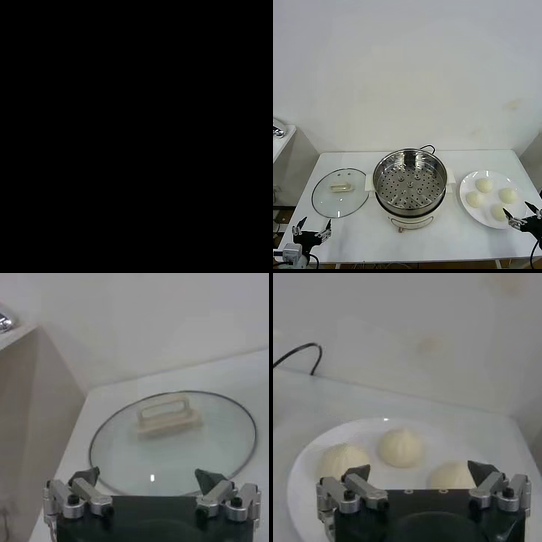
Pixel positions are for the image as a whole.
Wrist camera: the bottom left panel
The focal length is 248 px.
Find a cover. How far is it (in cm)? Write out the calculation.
Position in the image: (172, 440)
Edge pixels: (91, 443), (256, 443)
Span in pixels = 256 − 91 = 165 px
Actual span ≈ 28.2 cm
Depth = focal length × actual span ÷ span in pixels = 248 × 28.2 ÷ 165 = 42.4 cm
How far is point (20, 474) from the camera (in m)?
0.861
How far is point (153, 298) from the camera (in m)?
0.563
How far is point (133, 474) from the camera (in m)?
0.376
